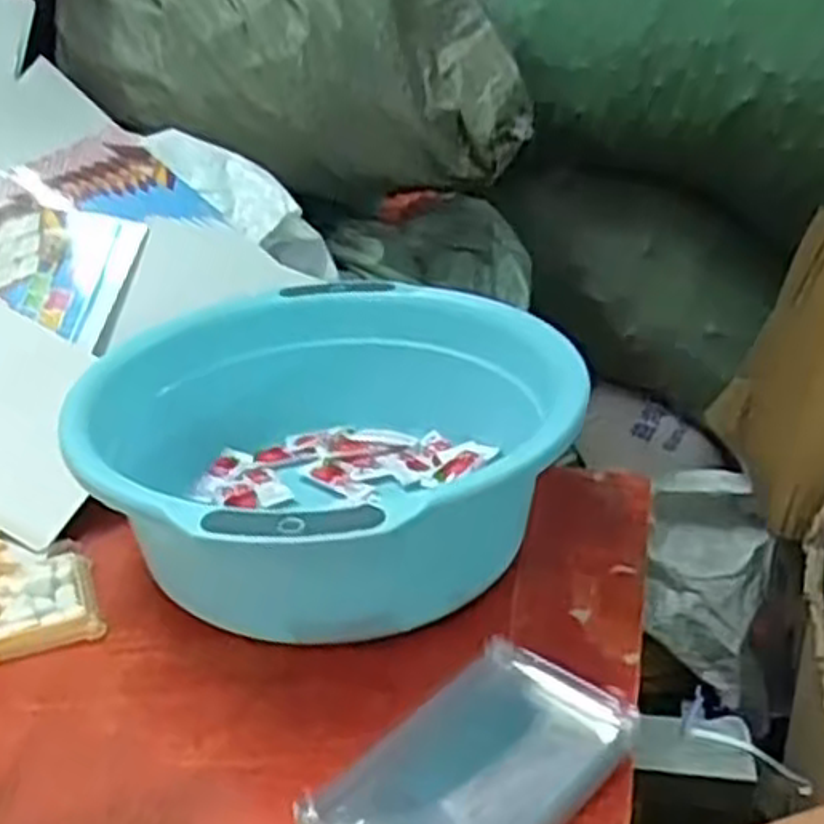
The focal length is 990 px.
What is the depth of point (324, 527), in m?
0.547
